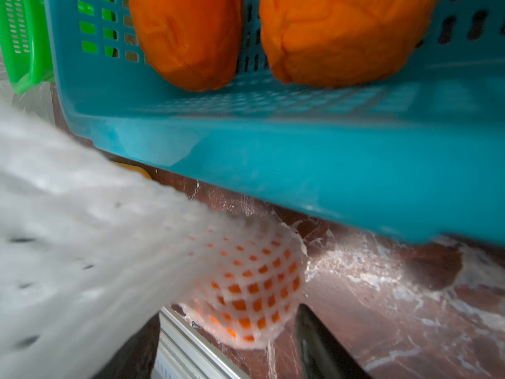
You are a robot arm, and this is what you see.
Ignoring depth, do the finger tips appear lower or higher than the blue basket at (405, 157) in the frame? lower
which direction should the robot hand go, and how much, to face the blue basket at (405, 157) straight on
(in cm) right by 2.7 cm; up by 7.8 cm
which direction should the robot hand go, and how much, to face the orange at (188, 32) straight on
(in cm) left by 2.1 cm; up by 10.8 cm
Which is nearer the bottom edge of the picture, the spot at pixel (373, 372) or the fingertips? the spot at pixel (373, 372)
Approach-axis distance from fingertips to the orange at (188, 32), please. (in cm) 7.9 cm
